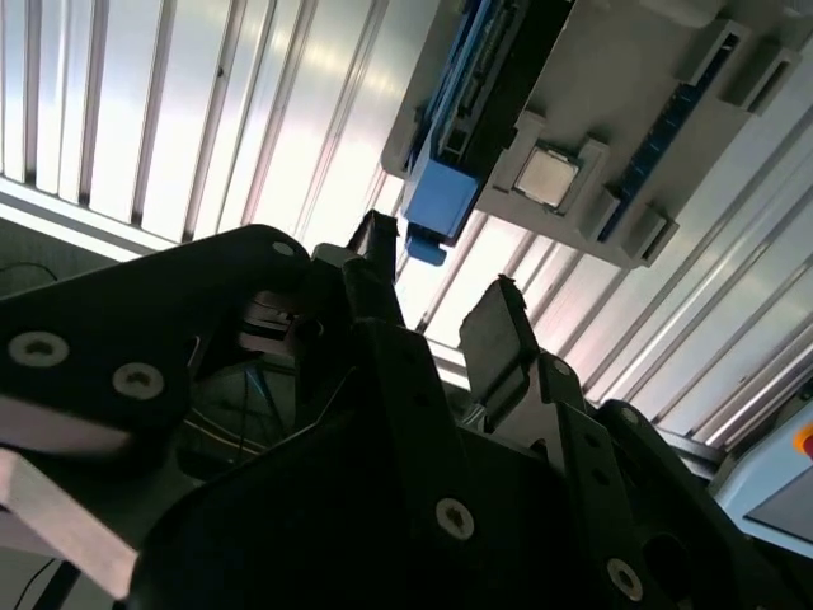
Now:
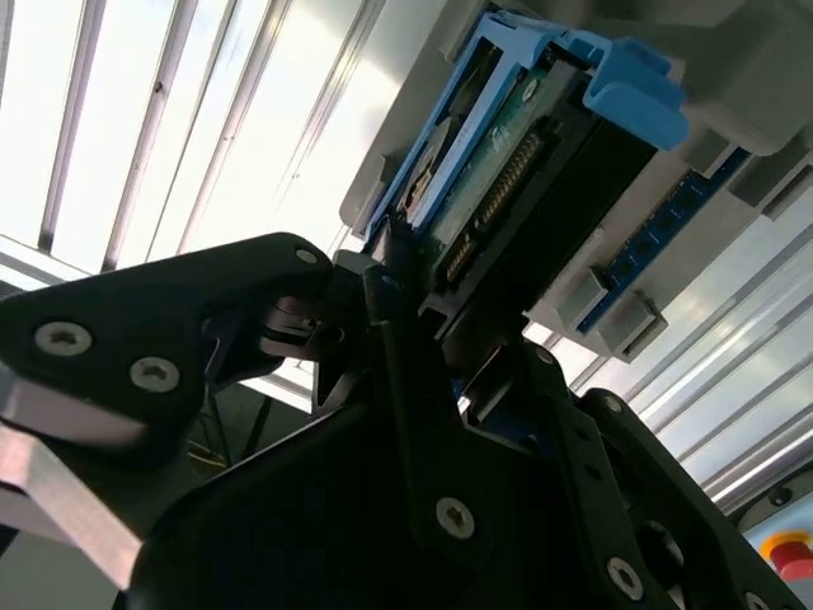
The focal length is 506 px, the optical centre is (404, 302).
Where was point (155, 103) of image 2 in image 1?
[219, 85]
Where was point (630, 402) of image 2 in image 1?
[656, 312]
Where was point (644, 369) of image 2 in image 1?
[665, 275]
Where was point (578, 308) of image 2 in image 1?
[596, 220]
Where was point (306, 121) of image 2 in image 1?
[344, 86]
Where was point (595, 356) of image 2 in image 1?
[617, 269]
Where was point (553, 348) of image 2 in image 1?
[579, 267]
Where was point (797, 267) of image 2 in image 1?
[793, 163]
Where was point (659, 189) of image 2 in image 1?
[655, 105]
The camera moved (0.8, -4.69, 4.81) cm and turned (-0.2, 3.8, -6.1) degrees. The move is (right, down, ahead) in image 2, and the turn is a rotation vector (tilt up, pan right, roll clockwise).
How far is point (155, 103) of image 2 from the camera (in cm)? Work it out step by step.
Match in image 1: (219, 85)
Lens distortion: small
Corrected for the turn = (219, 85) rotated by (0.2, -3.8, 6.1) degrees = (205, 57)
Shift in x = 205 - 155 = 50 px
Pixels from centre = 205 - 404 = -199 px
Depth = (focal length · move right - pixels from centre · move ahead) / shift = (506 · 0.8 - (-199) · 4.81) / 50 = (404.8 - (-957.19)) / 50 = 1361.99 / 50 = 27.2 cm
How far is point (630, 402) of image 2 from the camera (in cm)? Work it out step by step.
Match in image 1: (656, 312)
Lens distortion: small
Corrected for the turn = (656, 312) rotated by (0.2, -3.8, 6.1) degrees = (613, 334)
Shift in y = 334 - 402 = -68 px
Pixels from centre = 334 - 302 = 32 px
Depth = (focal length · move down - pixels from centre · move ahead) / shift = (506 · (-4.69) - 32 · 4.81) / (-68) = (-2373.14 - 153.92) / (-68) = -2527.06 / (-68) = 37.2 cm
